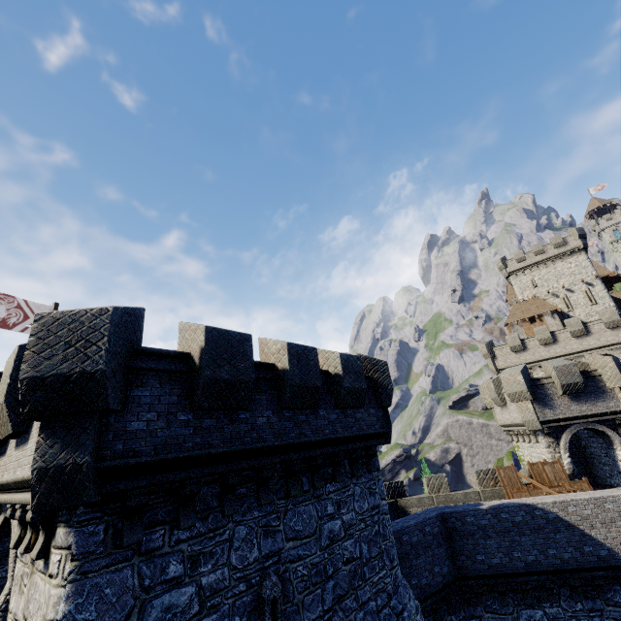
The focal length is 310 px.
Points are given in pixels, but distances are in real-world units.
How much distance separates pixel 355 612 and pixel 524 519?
1074cm

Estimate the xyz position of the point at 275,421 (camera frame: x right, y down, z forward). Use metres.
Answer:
(-0.93, 2.91, 8.14)

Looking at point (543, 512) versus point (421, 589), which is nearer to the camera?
point (421, 589)

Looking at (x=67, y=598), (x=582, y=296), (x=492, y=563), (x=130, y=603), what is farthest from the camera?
(x=582, y=296)

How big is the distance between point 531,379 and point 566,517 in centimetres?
826

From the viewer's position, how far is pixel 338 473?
9.70 meters

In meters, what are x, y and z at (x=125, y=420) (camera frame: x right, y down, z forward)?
(-3.34, 1.99, 5.62)

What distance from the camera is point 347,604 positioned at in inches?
331

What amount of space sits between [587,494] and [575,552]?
2.59 m

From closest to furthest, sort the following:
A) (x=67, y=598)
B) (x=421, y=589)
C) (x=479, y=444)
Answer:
1. (x=67, y=598)
2. (x=421, y=589)
3. (x=479, y=444)

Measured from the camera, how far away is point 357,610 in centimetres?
857

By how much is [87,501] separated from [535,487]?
72.1ft

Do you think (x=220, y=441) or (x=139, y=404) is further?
(x=220, y=441)

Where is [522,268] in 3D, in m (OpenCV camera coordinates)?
(33.99, -6.77, 49.78)

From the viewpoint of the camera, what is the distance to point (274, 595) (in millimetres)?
6891

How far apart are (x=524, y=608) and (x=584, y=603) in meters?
2.47

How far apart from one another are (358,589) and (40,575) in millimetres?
7754

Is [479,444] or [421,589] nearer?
[421,589]

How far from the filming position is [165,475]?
19.2ft

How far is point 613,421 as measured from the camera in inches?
745

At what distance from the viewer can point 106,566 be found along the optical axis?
5105mm

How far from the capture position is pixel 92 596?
191 inches

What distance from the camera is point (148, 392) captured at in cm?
608
